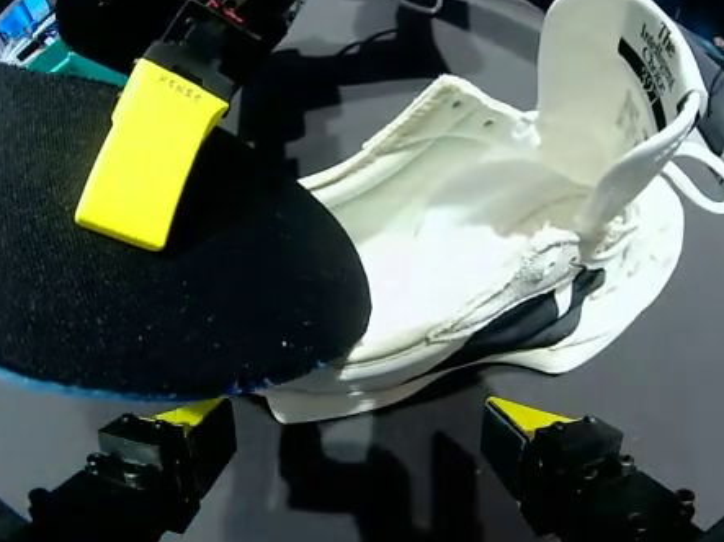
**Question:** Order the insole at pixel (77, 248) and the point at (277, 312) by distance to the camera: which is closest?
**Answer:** When the insole at pixel (77, 248) and the point at (277, 312) are compared by distance to the camera, the closer is the insole at pixel (77, 248).

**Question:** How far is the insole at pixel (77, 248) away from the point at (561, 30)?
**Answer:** The straight-line distance between the insole at pixel (77, 248) and the point at (561, 30) is 13.4 cm.

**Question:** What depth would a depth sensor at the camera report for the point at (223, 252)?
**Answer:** The range from the camera to the point at (223, 252) is 7.9 cm.

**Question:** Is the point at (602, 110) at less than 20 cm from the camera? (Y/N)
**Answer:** Y

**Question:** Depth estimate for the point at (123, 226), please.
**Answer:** The depth of the point at (123, 226) is 5.6 cm.

